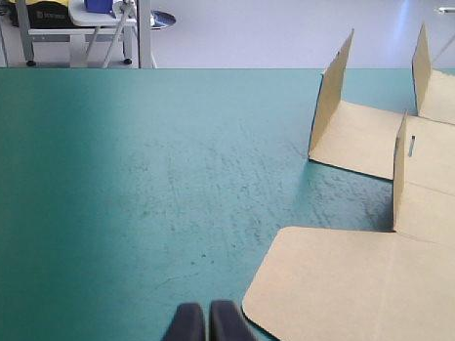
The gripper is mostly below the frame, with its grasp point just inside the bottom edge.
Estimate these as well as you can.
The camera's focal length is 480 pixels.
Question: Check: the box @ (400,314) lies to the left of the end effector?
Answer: No

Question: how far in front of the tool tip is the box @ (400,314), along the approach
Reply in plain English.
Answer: 8.5 inches more.

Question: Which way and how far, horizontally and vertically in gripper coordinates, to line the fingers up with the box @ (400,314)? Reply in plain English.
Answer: Go 6.0 inches right and 5.3 inches down.

